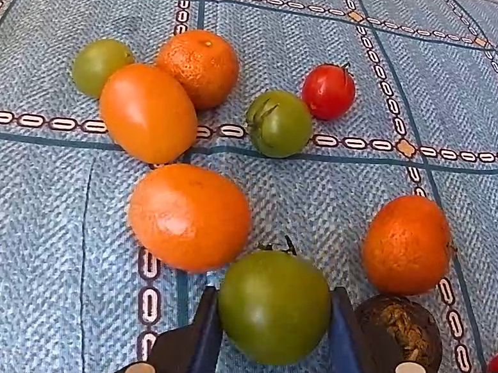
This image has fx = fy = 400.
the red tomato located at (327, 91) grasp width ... 2.7 centimeters
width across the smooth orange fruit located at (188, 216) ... 4.1 centimeters
